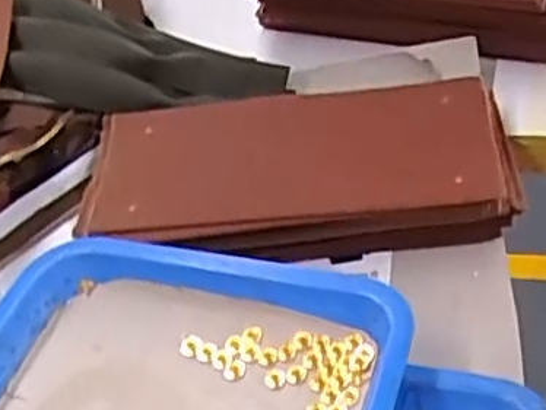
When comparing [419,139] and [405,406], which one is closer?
[405,406]

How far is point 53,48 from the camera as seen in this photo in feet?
2.12

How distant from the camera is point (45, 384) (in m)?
0.46

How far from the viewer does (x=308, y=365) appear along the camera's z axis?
1.443ft

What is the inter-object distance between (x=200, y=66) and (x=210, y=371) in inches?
10.16

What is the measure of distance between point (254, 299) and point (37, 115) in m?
0.23

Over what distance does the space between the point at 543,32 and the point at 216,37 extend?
29.8 centimetres

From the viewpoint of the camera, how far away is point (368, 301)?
44.0 cm

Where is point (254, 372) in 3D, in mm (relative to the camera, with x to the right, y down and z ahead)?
(-9, 88, 444)

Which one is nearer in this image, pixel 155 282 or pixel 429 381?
pixel 429 381

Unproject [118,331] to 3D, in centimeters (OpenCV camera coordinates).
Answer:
(-8.5, 7.1, 48.1)

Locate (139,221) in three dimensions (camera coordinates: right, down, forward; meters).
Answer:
(-0.081, 0.010, 0.528)

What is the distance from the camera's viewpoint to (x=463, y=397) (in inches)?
16.56

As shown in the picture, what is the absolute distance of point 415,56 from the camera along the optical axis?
60.0 cm

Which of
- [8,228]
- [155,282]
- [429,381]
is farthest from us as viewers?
[8,228]

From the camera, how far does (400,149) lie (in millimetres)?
522

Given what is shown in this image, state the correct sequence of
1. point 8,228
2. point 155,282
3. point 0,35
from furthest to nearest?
point 0,35
point 8,228
point 155,282

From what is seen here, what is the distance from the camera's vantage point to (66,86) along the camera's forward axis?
62.7 cm

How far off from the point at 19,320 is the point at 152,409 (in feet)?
0.30

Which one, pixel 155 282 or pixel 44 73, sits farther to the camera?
pixel 44 73

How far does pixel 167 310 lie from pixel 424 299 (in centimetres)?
15.8

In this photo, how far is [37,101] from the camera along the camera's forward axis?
0.62 meters

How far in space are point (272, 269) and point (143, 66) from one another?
0.23m
